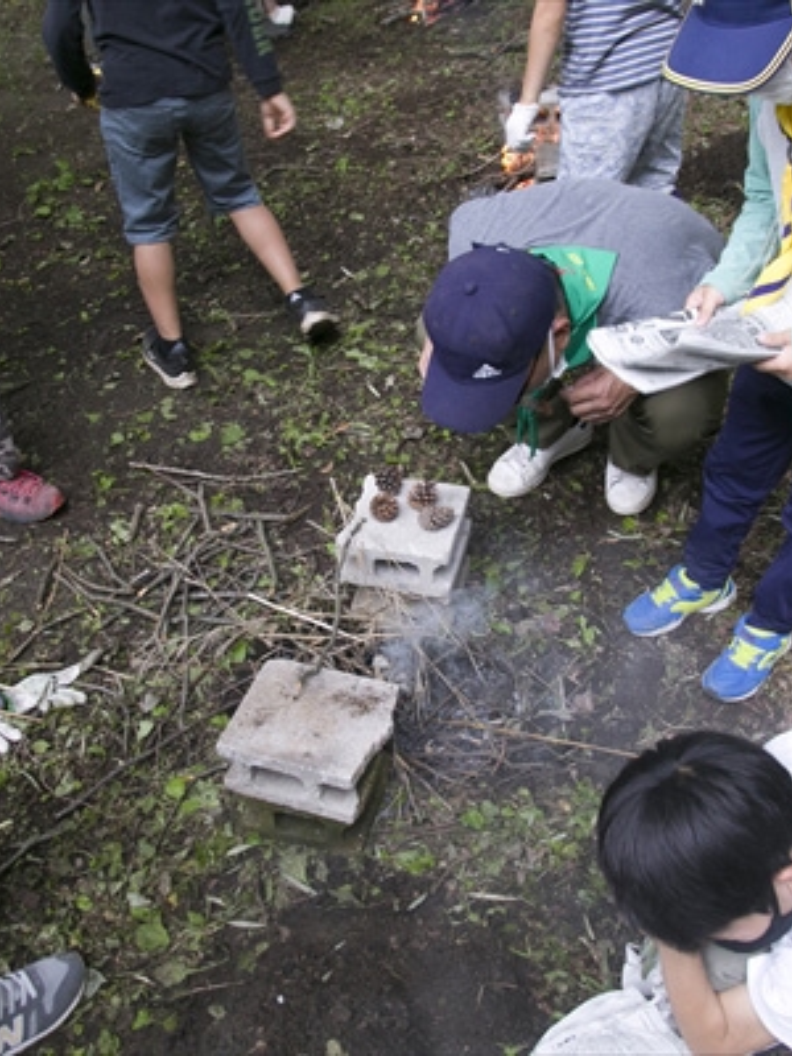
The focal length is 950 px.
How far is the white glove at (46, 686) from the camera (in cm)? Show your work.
Edge pixels: (3, 691), (101, 654)
Real size: about 34.2 cm
Size in the image = sqrt((101 - 3)^2 + (691 - 654)^2) = 105 px
Distance = focal length * real size / size in the image = 950 * 34.2 / 105 = 309.4 cm
